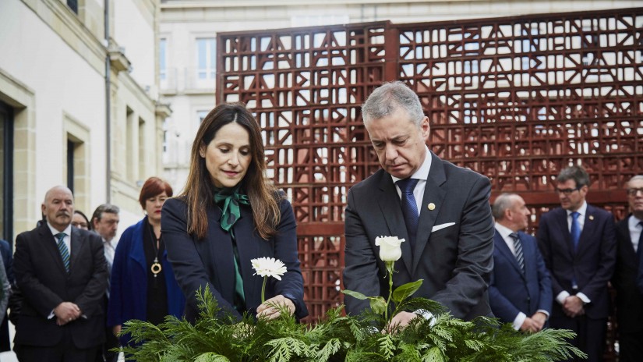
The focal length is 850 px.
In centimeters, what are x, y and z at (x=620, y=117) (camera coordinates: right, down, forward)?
(301, -64, 850)

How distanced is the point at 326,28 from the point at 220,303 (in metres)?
6.03

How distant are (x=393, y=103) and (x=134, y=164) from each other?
19.7 metres

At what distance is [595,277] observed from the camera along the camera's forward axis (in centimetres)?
800

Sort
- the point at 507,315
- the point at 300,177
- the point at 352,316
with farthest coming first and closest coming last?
the point at 300,177 → the point at 507,315 → the point at 352,316

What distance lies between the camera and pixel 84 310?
7.09 meters

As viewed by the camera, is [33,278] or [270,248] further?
[33,278]

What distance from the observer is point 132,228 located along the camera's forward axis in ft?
20.9

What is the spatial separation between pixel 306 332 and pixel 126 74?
60.5 ft

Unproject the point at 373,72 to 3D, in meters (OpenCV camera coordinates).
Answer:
(0.56, -1.16, 9.00)

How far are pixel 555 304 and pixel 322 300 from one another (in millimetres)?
2318

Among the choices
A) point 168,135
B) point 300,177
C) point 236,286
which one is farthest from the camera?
point 168,135

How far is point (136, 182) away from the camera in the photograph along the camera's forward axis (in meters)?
22.4

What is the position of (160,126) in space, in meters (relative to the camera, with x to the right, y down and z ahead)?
(-4.79, -1.62, 25.22)

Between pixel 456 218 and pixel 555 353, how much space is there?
0.96 metres

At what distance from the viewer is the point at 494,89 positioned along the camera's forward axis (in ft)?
28.7

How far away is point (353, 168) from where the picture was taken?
348 inches

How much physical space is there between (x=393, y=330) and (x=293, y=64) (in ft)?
22.0

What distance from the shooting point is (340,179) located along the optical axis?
927cm

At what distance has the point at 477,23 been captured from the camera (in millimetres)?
8688

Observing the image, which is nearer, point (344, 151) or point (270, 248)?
point (270, 248)

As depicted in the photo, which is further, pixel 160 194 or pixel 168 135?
pixel 168 135

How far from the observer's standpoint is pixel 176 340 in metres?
2.79
